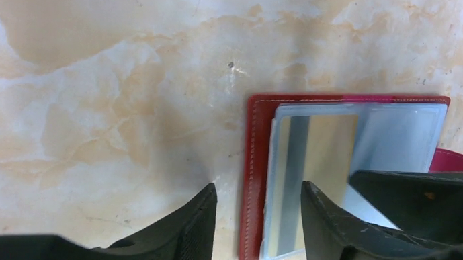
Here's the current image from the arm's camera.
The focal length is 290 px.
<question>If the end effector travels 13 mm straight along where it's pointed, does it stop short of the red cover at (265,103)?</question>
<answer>Yes</answer>
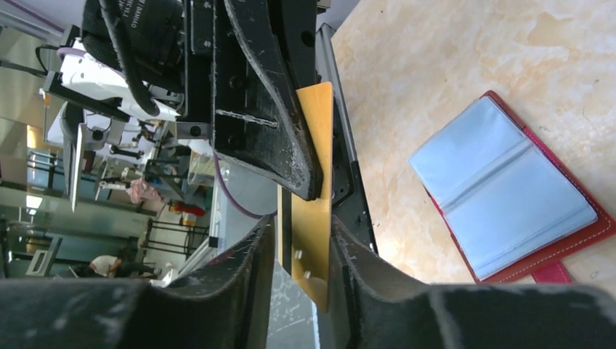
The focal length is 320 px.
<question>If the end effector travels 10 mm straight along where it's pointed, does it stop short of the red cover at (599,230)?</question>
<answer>Yes</answer>
